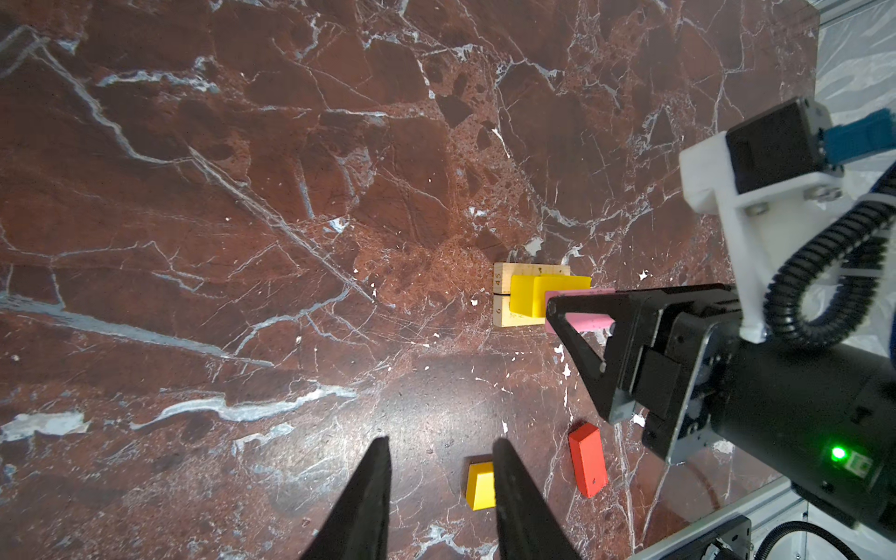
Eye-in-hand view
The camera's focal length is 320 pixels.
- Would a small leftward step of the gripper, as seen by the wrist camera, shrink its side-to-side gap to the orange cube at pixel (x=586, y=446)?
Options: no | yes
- no
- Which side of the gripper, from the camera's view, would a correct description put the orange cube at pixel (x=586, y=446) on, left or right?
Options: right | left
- right
